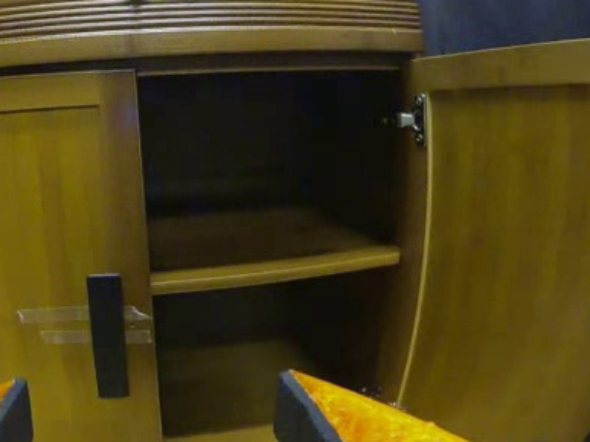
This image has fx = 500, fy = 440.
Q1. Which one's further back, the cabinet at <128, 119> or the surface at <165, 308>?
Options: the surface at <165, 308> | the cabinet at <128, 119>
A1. the surface at <165, 308>

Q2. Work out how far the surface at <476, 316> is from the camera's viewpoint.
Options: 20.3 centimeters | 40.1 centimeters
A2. 40.1 centimeters

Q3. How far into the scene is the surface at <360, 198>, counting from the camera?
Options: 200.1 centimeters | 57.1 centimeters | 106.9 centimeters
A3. 57.1 centimeters

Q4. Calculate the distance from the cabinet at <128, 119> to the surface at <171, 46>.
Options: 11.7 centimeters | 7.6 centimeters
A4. 7.6 centimeters

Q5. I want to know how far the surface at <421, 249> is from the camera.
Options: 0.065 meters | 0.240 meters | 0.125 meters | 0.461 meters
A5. 0.461 meters

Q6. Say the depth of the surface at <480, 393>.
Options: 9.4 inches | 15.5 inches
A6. 15.5 inches

